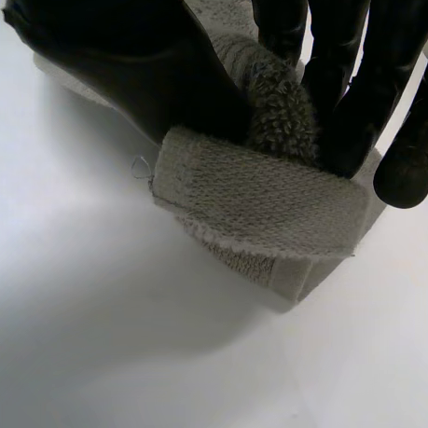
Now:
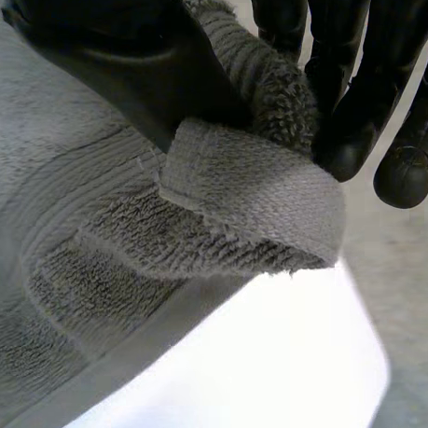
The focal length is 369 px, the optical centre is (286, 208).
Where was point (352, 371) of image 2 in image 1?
out of view
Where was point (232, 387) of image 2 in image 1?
out of view
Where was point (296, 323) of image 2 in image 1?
out of view
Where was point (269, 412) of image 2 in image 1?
out of view
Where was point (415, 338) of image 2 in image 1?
out of view
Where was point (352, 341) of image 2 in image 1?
out of view
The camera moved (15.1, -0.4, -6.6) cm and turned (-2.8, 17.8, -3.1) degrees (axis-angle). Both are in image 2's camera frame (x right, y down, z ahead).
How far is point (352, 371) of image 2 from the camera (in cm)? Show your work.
In image 1: out of view, so can't triangulate
Estimated depth ~ 63.2 cm
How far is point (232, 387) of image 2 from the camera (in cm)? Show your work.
In image 1: out of view, so can't triangulate
Estimated depth ~ 41.7 cm
